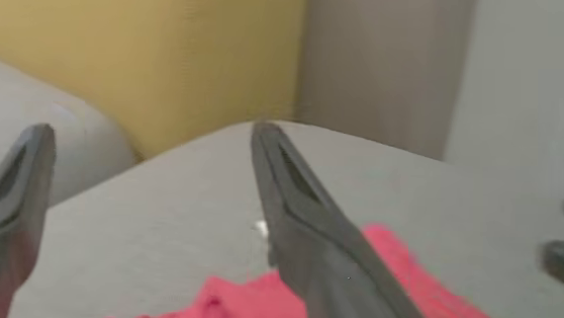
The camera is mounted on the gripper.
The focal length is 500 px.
The actual distance between the spot at pixel (23, 159) and the spot at pixel (186, 197) is close to 0.347 meters.
As far as I can tell, the spot at pixel (295, 103) is 0.912 meters from the camera.
The distance from the camera to the spot at pixel (186, 197) is 0.430 meters.
